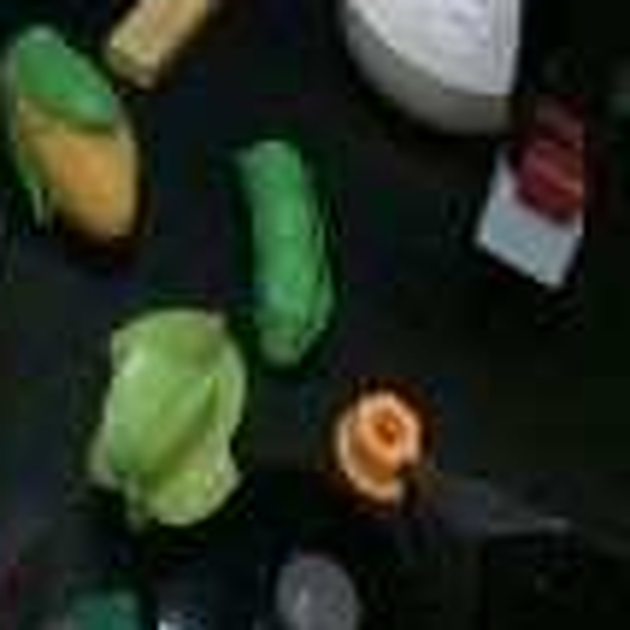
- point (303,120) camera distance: 45.7 centimeters
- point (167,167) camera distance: 41.1 centimeters
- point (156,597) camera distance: 28.3 centimeters
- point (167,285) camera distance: 37.4 centimeters
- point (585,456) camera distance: 39.5 centimeters
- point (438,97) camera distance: 46.4 centimeters
